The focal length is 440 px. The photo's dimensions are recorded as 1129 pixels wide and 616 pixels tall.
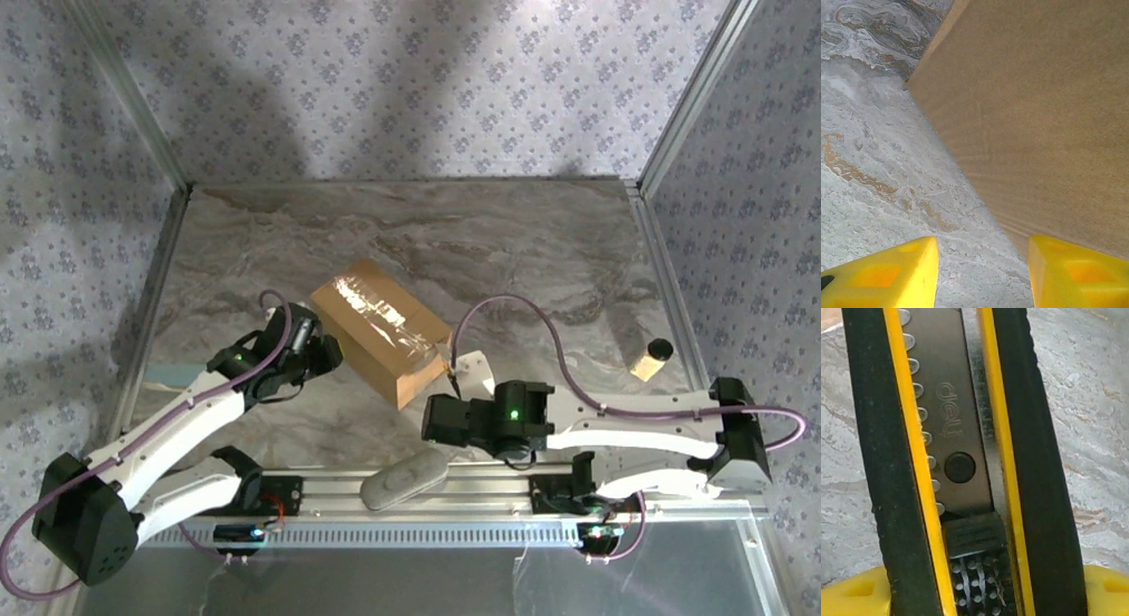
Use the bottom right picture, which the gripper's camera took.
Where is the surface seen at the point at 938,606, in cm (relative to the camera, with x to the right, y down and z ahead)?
(-0.6, 2.4, 7.3)

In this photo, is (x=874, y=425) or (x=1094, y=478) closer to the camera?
(x=874, y=425)

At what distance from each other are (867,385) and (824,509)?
0.17 m

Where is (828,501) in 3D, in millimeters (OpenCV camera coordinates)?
(-75, 20, 225)

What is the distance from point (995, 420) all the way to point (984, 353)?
0.47 inches

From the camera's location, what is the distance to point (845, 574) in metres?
0.23

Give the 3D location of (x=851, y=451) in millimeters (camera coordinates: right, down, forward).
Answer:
(-64, -6, 226)

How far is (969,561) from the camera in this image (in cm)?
8.2

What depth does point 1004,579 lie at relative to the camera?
83 millimetres

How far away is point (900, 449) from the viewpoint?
0.232 ft

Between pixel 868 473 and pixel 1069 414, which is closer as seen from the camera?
pixel 868 473

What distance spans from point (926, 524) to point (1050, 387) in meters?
0.18

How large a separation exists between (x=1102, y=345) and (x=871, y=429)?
198mm

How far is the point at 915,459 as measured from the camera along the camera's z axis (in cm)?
7.2

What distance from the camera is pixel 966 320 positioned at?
0.258 ft

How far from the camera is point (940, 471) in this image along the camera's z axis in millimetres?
83

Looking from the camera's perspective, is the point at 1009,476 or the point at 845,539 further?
the point at 845,539

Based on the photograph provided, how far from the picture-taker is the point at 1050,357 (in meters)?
0.23

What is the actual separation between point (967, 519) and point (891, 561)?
1.7 centimetres

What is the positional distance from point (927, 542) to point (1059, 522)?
0.072 feet

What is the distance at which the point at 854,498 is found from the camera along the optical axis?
0.742 ft
